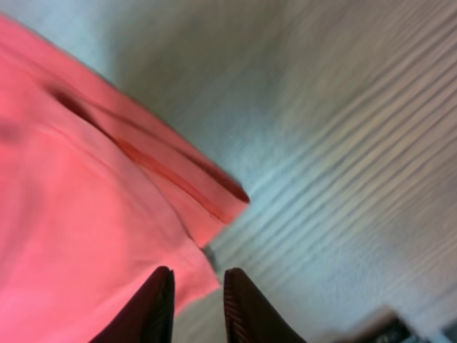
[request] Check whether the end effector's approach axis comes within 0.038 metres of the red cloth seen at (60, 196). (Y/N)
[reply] N.
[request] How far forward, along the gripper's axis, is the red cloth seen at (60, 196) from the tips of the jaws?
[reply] Estimated 8.2 centimetres.
